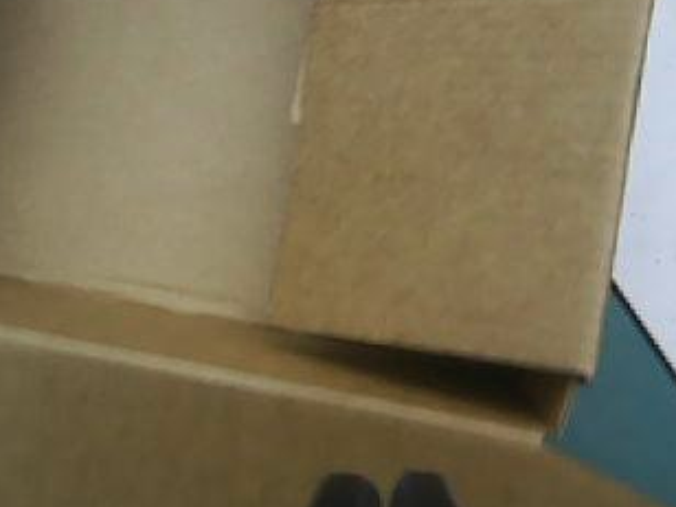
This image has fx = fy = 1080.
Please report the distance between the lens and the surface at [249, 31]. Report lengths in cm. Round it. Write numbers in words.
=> thirty-six centimetres
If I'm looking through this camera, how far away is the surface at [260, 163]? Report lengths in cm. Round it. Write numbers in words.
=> thirty-six centimetres
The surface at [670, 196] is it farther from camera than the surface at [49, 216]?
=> yes
